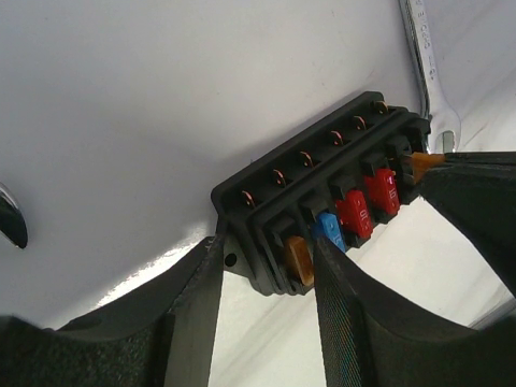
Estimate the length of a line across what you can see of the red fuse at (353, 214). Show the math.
Real size ~ 1.8 cm
Opposite edges: (347, 192), (360, 237)
Size in pixels = sqrt((360 - 347)**2 + (237 - 192)**2) = 47 px
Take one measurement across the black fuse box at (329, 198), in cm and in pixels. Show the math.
Real size ~ 5.1 cm
Opposite edges: (289, 140), (361, 245)
Size in pixels = sqrt((361 - 289)**2 + (245 - 140)**2) = 127 px
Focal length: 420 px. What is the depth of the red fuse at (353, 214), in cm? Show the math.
Depth = focal length * real size / size in pixels = 420 * 1.8 / 47 = 16.1 cm
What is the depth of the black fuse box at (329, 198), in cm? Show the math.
Depth = focal length * real size / size in pixels = 420 * 5.1 / 127 = 16.9 cm
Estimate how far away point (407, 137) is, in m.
0.18
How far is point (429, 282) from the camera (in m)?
0.27
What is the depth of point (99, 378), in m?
0.05
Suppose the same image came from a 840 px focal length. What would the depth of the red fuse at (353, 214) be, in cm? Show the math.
Depth = focal length * real size / size in pixels = 840 * 1.8 / 47 = 32.2 cm
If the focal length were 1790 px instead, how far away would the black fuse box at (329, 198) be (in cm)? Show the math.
Depth = focal length * real size / size in pixels = 1790 * 5.1 / 127 = 71.9 cm
